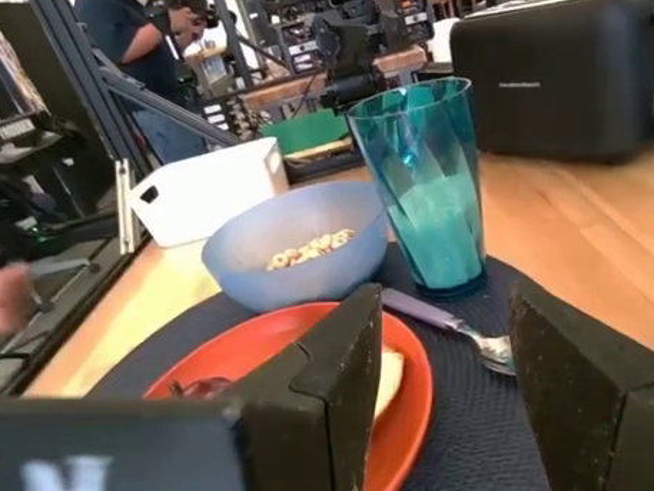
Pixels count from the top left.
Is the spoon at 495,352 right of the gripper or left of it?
Right

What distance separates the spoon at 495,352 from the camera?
Approximately 0.297 meters

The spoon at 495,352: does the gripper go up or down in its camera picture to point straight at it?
Down

